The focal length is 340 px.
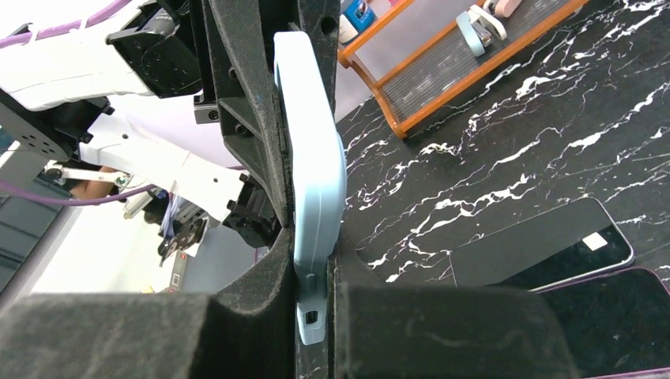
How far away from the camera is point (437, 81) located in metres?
0.558

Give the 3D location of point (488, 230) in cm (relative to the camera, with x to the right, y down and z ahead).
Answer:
(16.5, 4.0, 36.8)

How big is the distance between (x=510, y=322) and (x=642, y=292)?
12.15 inches

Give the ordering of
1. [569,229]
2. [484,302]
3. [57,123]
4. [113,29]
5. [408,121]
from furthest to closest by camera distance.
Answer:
[408,121] > [57,123] > [569,229] > [113,29] > [484,302]

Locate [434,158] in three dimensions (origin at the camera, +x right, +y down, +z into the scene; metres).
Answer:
(0.139, -0.049, 0.481)

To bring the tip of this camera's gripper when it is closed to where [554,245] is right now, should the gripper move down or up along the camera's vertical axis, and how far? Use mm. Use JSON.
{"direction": "down", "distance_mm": 31}

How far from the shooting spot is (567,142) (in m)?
0.363

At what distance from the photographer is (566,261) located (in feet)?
0.976

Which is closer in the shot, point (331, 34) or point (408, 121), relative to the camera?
point (331, 34)

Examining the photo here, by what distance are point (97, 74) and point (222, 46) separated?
21.7 centimetres

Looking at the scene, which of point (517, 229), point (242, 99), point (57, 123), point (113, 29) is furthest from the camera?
point (57, 123)

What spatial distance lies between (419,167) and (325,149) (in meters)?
0.426

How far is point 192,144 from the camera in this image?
29.70 inches

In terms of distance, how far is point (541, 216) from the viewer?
33.7 centimetres

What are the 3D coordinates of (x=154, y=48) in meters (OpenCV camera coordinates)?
(-0.131, -0.105, 0.245)

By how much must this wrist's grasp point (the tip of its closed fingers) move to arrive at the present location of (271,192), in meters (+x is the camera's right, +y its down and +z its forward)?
(-0.021, -0.018, 0.004)

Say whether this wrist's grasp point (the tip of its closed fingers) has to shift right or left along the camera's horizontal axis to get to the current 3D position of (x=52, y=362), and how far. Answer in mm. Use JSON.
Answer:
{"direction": "left", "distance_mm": 17}

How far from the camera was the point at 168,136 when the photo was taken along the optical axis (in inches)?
28.61

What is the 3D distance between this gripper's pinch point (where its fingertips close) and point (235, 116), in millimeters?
70

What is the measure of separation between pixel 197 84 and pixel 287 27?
0.144 meters

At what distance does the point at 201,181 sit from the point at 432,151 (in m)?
0.323

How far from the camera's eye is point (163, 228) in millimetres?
1052

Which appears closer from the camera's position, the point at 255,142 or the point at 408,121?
the point at 255,142

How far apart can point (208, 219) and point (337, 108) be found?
449 millimetres

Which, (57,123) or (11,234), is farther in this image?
(11,234)

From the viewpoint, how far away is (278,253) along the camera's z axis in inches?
4.30

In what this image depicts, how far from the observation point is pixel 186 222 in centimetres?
100.3
